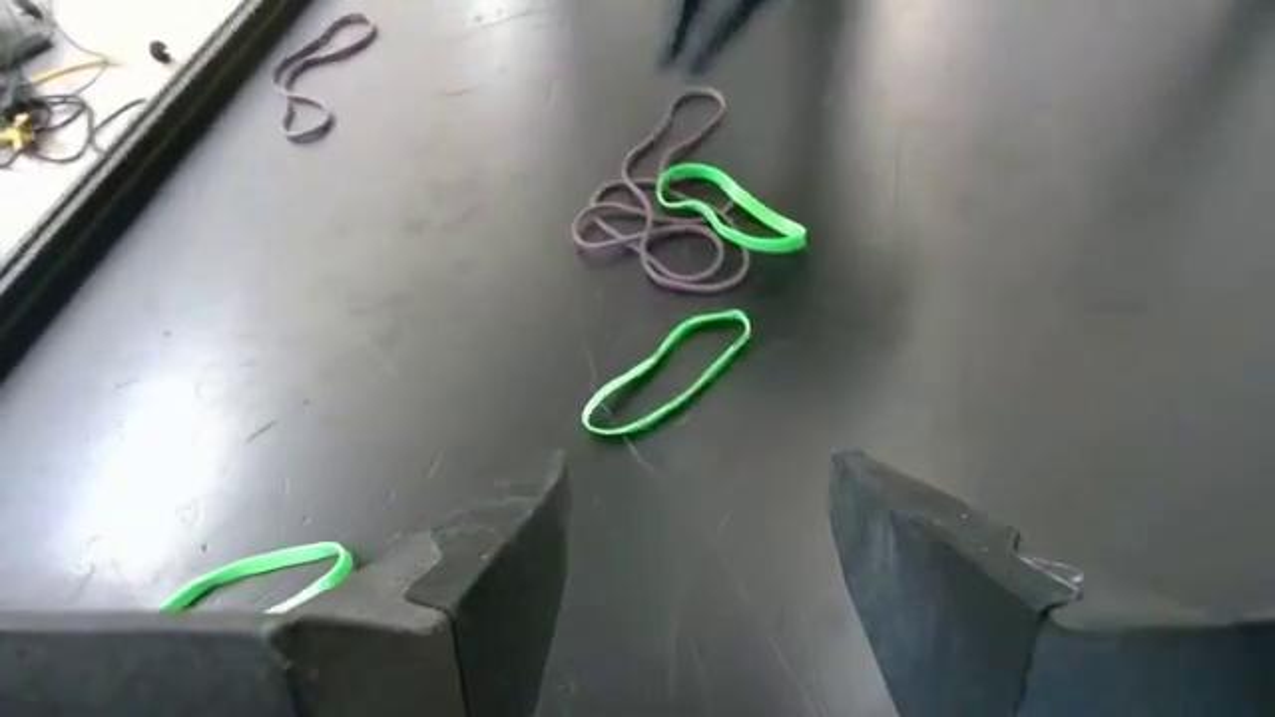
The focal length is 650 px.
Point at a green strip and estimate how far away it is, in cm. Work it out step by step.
Location: (724, 317)
Edge pixels: (597, 433), (744, 314)
Apparent size = sqrt((744 - 597)^2 + (433 - 314)^2) = 189 px
Physical size: about 7.8 cm
Distance from the camera = focal length * physical size / apparent size = 650 * 7.8 / 189 = 26.8 cm
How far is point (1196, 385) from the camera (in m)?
0.227
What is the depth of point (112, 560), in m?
0.259
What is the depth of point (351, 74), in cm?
40.5
